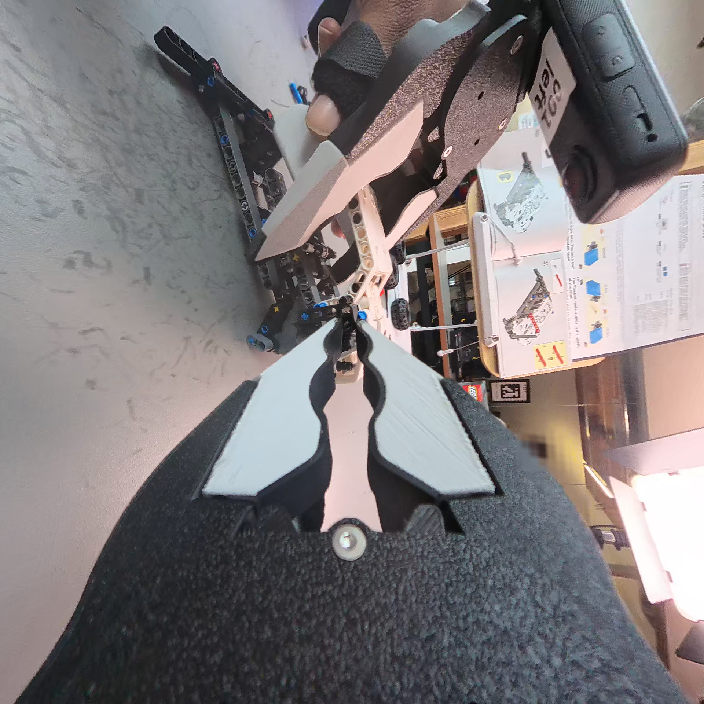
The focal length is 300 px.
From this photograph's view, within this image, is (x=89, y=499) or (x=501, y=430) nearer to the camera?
(x=501, y=430)

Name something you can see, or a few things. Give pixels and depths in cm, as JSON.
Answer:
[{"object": "open instruction booklet", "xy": [533, 289], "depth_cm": 48.7}, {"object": "assembly", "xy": [365, 247], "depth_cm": 16.4}]

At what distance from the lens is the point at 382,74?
114 mm

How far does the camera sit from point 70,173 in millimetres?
111

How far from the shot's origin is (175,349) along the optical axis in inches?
5.61

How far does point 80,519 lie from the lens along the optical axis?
0.103m

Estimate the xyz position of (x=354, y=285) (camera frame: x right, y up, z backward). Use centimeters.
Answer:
(0.1, 3.8, -16.6)

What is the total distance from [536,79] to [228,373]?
0.220 m

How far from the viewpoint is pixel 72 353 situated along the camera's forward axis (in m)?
0.106

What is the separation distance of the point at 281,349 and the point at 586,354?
553 mm

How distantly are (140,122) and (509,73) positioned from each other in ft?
0.568

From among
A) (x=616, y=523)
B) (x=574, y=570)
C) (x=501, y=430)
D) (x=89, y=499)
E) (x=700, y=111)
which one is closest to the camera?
(x=574, y=570)

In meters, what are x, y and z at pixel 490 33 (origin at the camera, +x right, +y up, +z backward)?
(0.055, 0.128, -0.118)

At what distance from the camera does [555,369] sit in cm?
50.6

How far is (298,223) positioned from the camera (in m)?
0.140

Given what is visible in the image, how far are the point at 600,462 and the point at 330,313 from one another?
539.3 centimetres

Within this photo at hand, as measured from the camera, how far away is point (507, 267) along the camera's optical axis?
18.86 inches

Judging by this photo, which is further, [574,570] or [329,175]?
[329,175]
